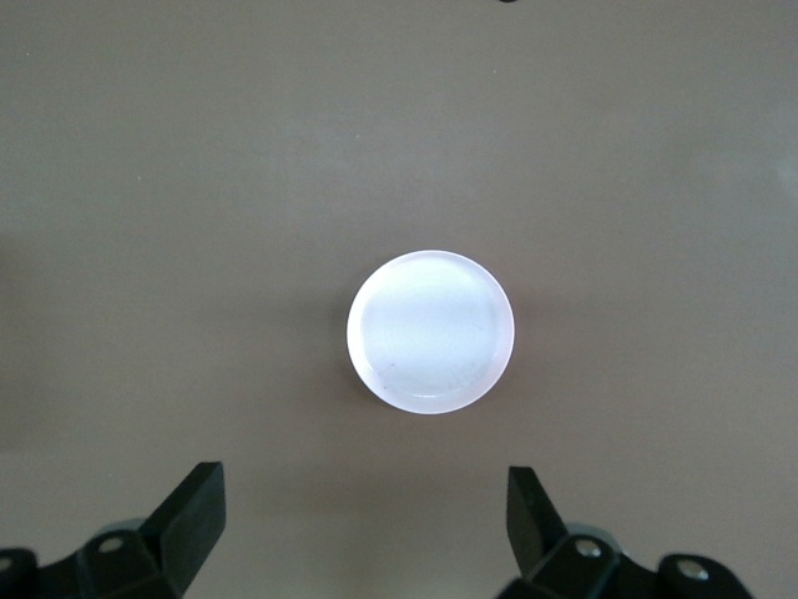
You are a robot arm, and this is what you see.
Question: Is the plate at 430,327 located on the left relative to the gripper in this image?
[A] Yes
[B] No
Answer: [B] No

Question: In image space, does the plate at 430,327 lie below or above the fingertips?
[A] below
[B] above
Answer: [B] above

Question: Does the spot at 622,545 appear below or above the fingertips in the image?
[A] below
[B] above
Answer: [A] below

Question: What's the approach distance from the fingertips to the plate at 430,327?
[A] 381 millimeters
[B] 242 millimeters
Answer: [A] 381 millimeters

